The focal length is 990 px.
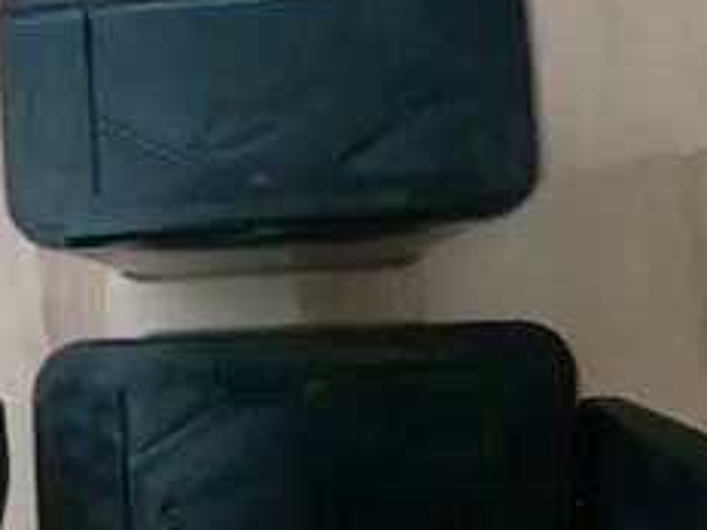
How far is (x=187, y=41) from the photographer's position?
0.331 ft

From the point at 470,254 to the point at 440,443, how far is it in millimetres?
86

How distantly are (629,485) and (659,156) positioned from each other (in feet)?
0.338

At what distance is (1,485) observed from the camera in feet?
0.333

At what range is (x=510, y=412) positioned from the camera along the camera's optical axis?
0.340ft

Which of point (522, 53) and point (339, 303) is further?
point (339, 303)

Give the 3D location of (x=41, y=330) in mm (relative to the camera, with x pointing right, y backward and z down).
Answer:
(-58, -178, 12)

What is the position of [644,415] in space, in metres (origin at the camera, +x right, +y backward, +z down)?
(0.028, -0.102, 0.015)

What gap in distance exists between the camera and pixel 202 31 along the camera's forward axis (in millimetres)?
101

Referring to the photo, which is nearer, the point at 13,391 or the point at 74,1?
the point at 74,1

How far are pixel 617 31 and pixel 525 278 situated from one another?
0.048m

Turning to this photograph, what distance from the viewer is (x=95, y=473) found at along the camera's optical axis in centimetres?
10.0

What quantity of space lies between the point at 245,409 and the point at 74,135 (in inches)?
1.32

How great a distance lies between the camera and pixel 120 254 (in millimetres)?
110

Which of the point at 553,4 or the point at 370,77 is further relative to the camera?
the point at 553,4

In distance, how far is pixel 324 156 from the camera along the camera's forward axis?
0.332 feet

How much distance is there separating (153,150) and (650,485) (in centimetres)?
5.7

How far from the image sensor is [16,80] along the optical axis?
0.328 ft

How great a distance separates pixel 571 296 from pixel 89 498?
110 millimetres

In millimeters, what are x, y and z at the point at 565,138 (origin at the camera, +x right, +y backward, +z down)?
(37, -188, -23)

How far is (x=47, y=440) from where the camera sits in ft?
0.328
